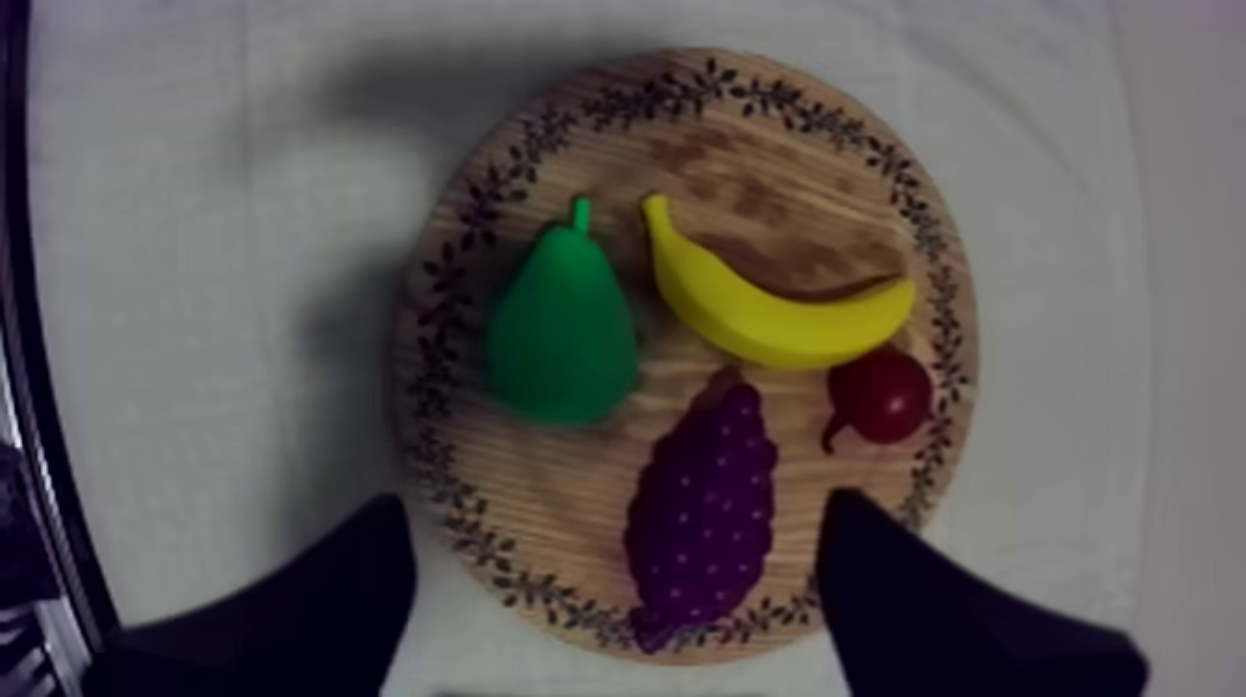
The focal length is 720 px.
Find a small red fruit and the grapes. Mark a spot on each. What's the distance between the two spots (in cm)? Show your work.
Small red fruit: pixel (883, 397), depth ≈ 33.1 cm
Grapes: pixel (705, 503), depth ≈ 30.4 cm
Difference across the image ≈ 9.8 cm
Depth difference = 33.1 - 30.4 = 2.7 cm
Distance = sqrt(difference across the image^2 + depth difference^2) = sqrt(9.8^2 + 2.7^2) = 10.2 cm
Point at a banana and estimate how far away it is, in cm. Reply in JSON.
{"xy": [779, 306], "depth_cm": 31.7}
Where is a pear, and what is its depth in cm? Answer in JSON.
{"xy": [562, 334], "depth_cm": 27.7}
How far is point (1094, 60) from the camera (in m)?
0.401
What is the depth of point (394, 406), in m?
0.300
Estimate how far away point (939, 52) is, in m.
0.364
